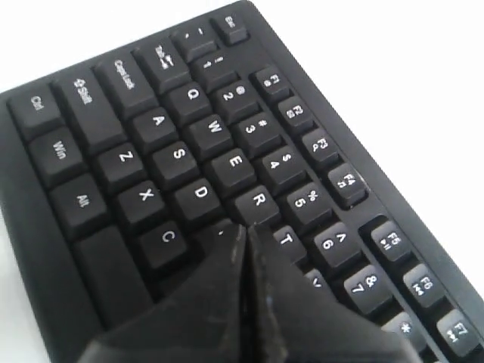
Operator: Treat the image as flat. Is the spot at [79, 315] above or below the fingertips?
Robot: Below.
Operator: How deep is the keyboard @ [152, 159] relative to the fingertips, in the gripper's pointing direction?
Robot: 4.3 centimetres.
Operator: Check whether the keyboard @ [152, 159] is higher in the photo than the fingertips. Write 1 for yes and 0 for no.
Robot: 1.
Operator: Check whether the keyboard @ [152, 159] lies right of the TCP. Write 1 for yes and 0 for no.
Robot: 0
